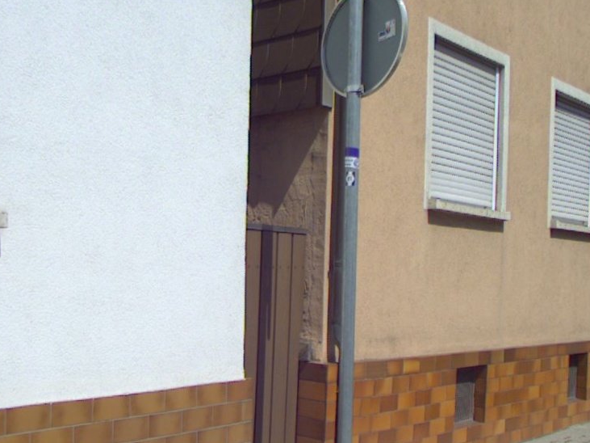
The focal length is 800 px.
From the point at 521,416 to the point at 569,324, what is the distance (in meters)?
1.49

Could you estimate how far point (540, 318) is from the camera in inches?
319

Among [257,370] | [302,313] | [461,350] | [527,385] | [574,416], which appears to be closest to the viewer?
[257,370]

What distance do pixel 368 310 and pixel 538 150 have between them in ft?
10.3

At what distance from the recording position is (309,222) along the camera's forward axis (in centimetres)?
552

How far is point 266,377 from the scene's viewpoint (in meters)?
5.02

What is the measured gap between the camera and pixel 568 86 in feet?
28.3

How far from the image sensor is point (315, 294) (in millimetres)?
5445

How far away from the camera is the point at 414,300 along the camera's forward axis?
6.23m

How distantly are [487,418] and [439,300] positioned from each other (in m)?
1.22

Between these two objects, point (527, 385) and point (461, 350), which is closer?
point (461, 350)

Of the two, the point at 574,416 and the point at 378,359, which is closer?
the point at 378,359

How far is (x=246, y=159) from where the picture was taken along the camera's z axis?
15.6ft

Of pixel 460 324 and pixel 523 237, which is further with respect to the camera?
pixel 523 237

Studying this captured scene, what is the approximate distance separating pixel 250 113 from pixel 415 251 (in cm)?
161

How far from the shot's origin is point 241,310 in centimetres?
465

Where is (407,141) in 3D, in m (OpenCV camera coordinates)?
(0.81, -0.56, 6.19)

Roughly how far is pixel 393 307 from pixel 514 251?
206cm

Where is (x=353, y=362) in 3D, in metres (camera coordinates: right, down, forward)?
(0.37, 0.88, 5.28)

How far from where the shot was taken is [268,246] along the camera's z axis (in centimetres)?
509

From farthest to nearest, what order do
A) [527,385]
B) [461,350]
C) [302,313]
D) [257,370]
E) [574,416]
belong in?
1. [574,416]
2. [527,385]
3. [461,350]
4. [302,313]
5. [257,370]

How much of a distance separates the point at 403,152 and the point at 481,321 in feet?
5.90

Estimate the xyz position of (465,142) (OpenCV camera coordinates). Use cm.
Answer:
(139, -62, 705)
